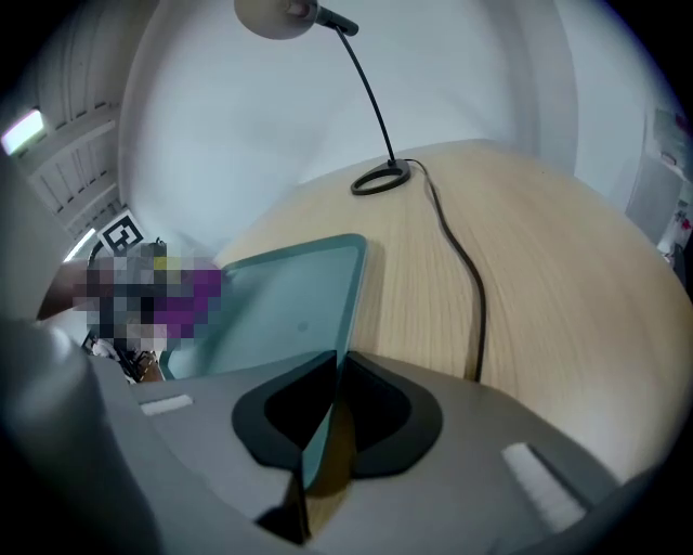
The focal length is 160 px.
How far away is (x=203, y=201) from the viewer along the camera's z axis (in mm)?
1106

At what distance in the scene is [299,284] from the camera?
0.599 feet

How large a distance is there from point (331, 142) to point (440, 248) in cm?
84.3

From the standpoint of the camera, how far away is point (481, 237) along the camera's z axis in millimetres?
126

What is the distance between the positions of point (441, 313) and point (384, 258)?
0.258 feet

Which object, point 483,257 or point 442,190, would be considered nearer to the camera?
point 483,257

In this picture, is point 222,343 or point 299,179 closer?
point 222,343

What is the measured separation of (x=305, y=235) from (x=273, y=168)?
0.870 metres

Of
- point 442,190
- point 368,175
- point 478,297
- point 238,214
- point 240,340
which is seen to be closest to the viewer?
point 478,297

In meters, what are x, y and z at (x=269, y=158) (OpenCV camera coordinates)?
(-0.459, -0.692, 0.783)

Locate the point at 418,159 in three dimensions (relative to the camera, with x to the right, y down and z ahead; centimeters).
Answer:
(20.6, -33.9, 39.3)

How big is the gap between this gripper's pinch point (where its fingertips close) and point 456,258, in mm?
122

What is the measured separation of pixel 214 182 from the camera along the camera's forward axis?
0.955 meters

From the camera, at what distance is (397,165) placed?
35.1 cm

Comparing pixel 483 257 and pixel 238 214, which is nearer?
pixel 483 257

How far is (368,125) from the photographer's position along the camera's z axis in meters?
0.575

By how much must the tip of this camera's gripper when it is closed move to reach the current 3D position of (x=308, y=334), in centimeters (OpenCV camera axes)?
(-2.8, -0.2, 3.2)

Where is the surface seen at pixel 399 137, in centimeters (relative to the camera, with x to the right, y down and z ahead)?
(22.4, -60.5, 56.3)

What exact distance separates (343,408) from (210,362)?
17.3 centimetres

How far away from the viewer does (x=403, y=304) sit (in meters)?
0.117

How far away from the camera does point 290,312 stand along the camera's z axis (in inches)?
6.18

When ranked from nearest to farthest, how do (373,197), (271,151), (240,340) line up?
(240,340)
(373,197)
(271,151)

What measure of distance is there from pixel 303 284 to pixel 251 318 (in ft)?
0.248

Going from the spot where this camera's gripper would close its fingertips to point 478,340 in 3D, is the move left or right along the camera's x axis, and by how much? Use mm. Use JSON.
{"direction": "right", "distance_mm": 83}

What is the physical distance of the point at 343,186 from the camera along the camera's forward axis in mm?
428

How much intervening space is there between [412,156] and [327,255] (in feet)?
1.676

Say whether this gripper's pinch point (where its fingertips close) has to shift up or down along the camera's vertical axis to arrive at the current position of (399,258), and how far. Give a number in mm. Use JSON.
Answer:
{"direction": "up", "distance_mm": 70}
